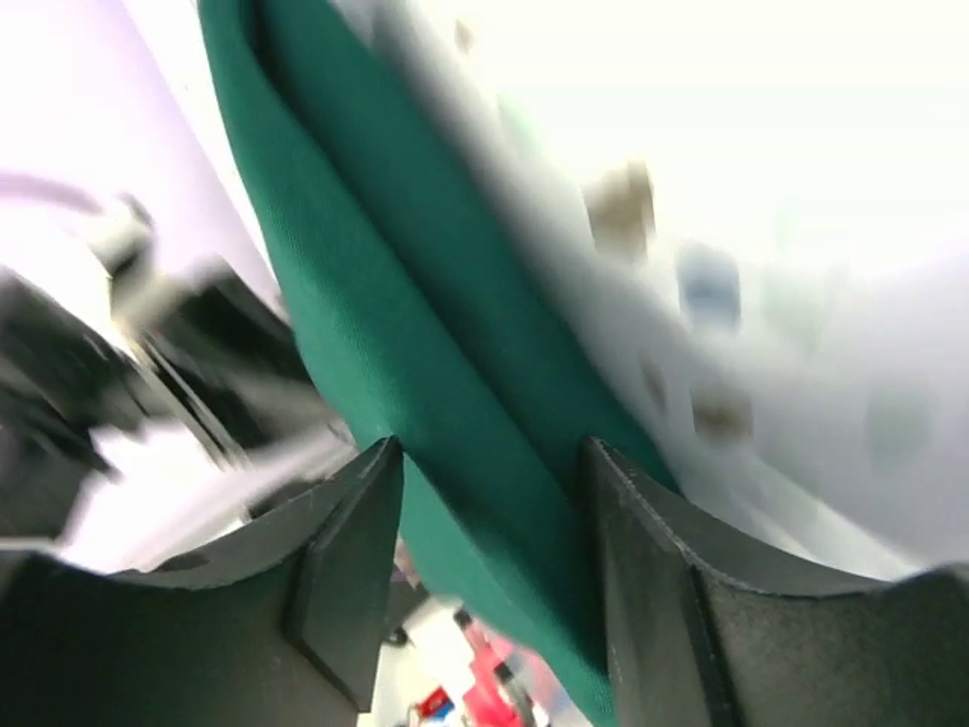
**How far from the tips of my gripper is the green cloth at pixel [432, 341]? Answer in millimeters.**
30 mm

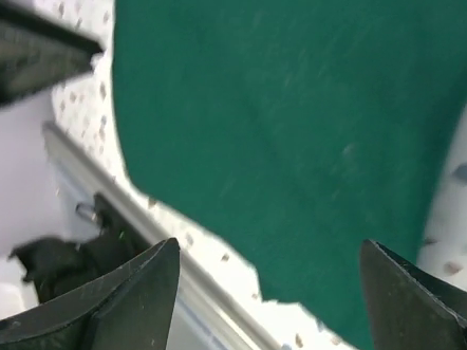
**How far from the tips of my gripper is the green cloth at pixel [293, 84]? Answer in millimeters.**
106 mm

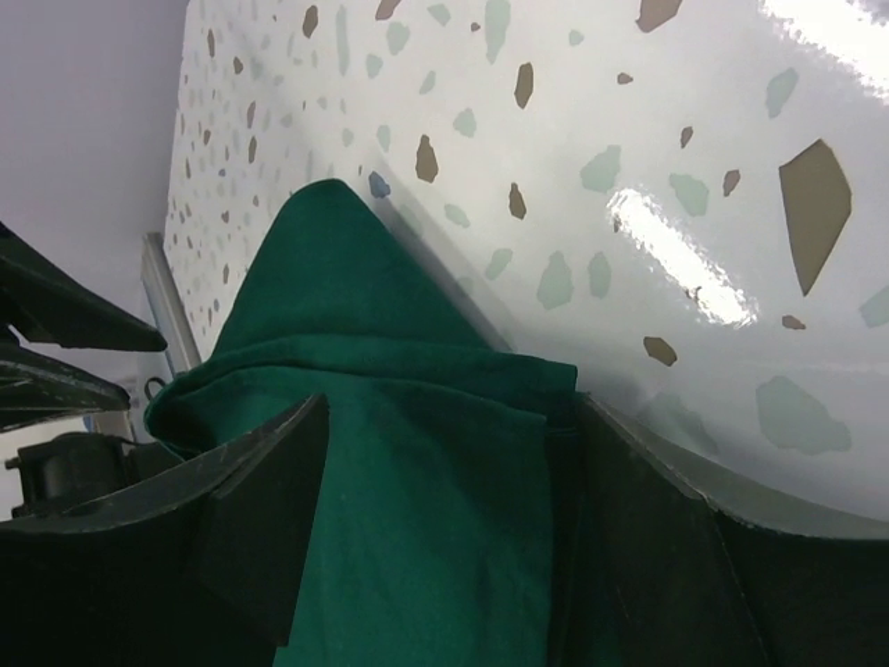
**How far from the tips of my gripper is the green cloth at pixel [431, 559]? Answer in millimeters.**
48 mm

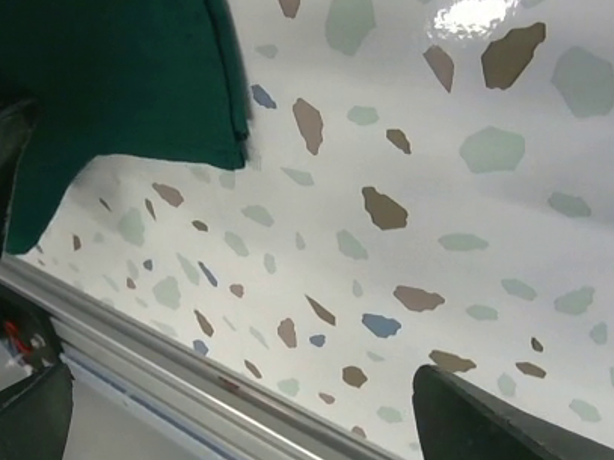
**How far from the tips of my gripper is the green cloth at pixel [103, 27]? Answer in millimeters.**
155 mm

